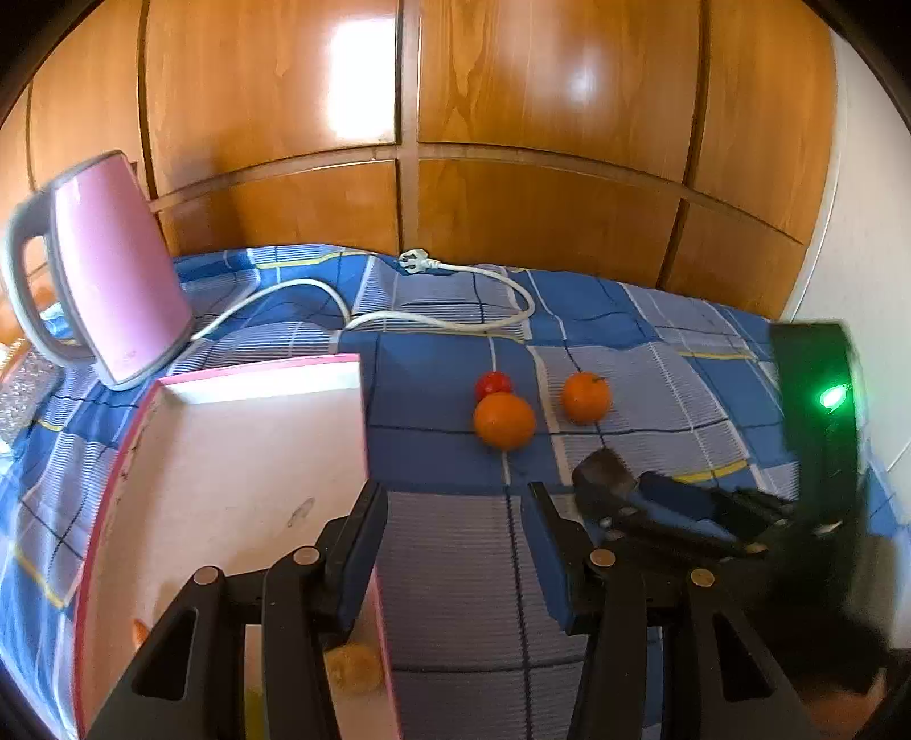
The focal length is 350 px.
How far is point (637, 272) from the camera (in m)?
0.437
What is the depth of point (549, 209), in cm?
37.8
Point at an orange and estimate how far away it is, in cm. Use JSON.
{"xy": [504, 420], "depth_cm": 21.2}
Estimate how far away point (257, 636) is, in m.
0.121
